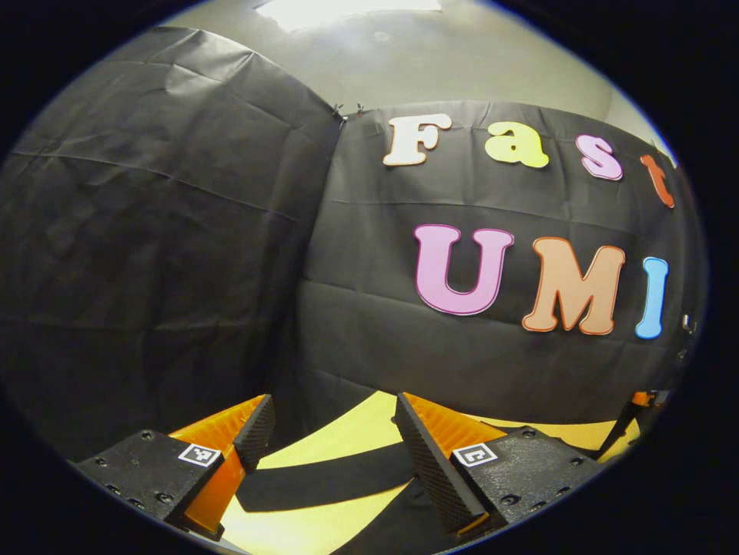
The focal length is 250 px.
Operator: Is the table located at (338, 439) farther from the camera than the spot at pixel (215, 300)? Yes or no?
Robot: No
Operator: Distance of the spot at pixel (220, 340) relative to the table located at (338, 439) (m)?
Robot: 0.415 metres
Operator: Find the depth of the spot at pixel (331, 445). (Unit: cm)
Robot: 39.0 centimetres
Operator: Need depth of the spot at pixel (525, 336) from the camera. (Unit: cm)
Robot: 58.3 centimetres
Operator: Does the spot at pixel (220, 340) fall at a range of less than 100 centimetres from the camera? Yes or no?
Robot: Yes
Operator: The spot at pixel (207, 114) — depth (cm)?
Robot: 40.4 centimetres
